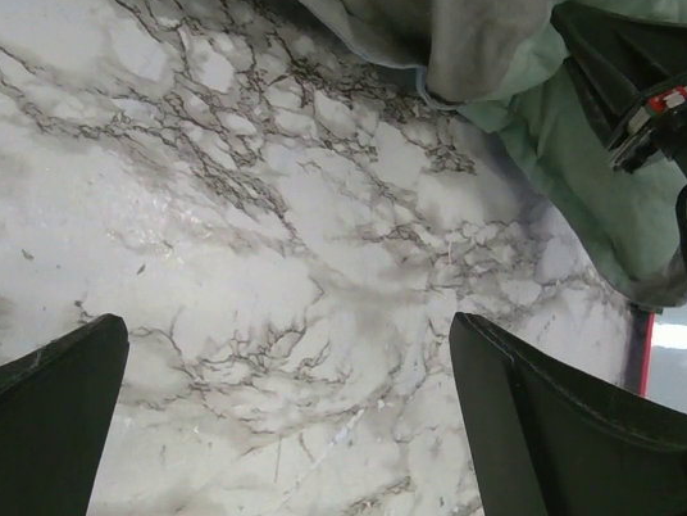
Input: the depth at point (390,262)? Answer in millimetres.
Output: 417 mm.
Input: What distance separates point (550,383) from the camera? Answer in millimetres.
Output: 97 mm.
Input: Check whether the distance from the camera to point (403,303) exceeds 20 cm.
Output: Yes.
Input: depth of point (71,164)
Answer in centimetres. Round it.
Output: 26 cm.
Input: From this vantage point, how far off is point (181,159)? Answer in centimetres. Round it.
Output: 30 cm.
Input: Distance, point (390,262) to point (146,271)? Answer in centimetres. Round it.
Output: 19 cm.
